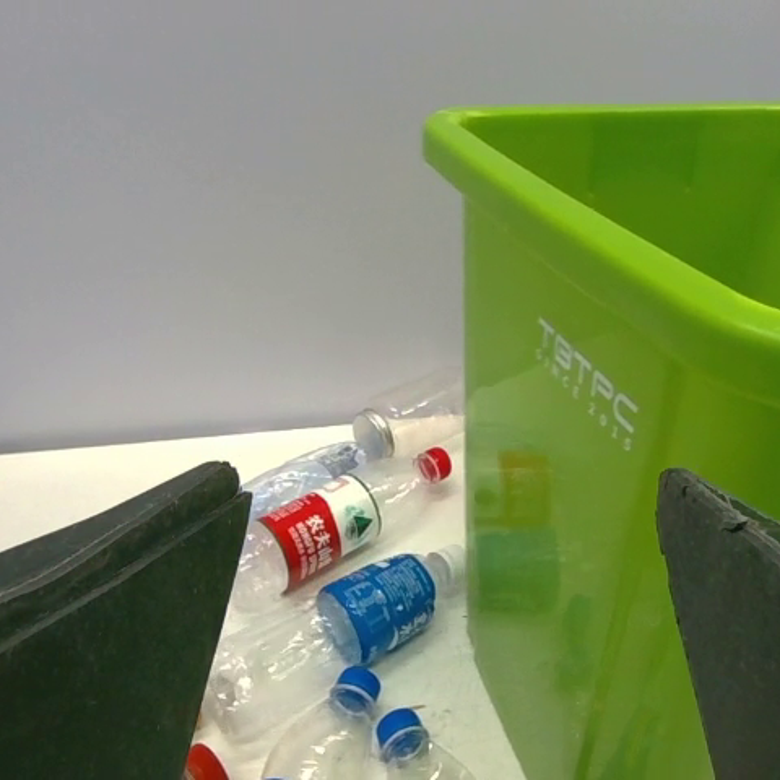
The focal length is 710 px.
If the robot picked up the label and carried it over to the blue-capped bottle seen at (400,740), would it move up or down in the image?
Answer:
down
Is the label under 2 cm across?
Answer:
no
